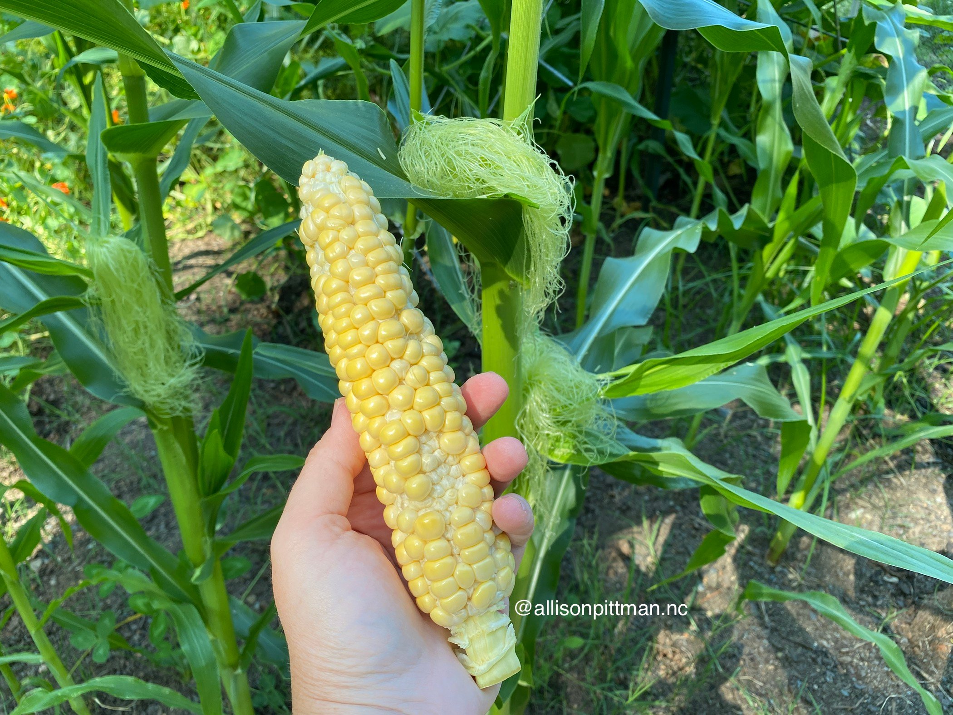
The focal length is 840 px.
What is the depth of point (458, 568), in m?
0.472
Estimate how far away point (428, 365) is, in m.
0.467
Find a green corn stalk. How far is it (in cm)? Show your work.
Position in the image: (844, 405)
Endpoints: (770, 563), (913, 251)
Size in pixels = sqrt((913 - 770)^2 + (563 - 251)^2) = 343 px
Physical size ≈ 34.1 cm
Depth = focal length * physical size / size in pixels = 840 * 34.1 / 343 = 83.5 cm
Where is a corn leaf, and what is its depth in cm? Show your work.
Position in the image: (361, 155)
Endpoints: (173, 58), (521, 241)
Size in pixels = sqrt((521 - 173)^2 + (241 - 58)^2) = 393 px
Physical size ≈ 22.3 cm
Depth = focal length * physical size / size in pixels = 840 * 22.3 / 393 = 47.7 cm
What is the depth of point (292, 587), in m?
0.520
